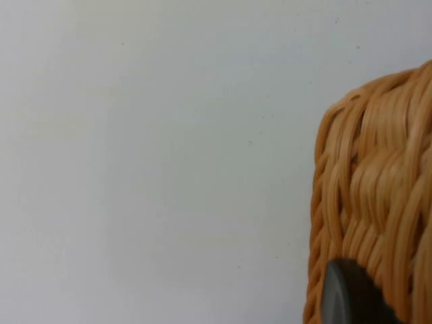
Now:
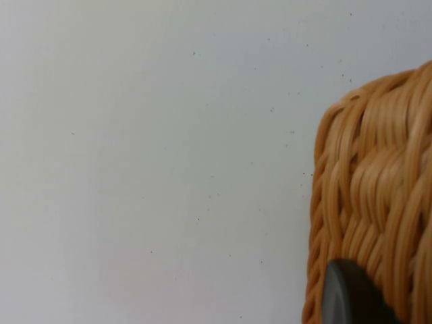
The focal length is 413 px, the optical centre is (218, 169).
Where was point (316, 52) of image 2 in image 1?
out of view
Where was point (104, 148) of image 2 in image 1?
[155, 65]
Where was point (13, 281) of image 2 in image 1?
[71, 200]
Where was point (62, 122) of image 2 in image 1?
[112, 35]
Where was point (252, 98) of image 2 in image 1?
[314, 9]
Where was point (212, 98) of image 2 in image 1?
[270, 9]
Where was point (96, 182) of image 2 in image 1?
[148, 101]
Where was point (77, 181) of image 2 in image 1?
[129, 100]
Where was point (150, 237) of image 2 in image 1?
[203, 161]
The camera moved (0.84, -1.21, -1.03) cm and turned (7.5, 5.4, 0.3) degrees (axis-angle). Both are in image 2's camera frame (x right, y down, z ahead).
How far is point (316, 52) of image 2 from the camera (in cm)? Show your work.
Match in image 1: out of view, so can't triangulate
Depth ≈ 24.1 cm
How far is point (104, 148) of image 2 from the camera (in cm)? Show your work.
Match in image 1: (155, 65)
Lens distortion: small
Without the rotation = (155, 65) rotated by (-7.5, -5.4, -0.3) degrees = (116, 120)
Shift in y = 120 - 148 = -28 px
Pixels from centre = 120 - 169 = -49 px
Depth = (focal length · move down - pixels from centre · move ahead) / shift = (413 · (-1.21) - (-49) · (-1.03)) / (-28) = (-499.73 - 50.47) / (-28) = -550.2 / (-28) = 19.7 cm
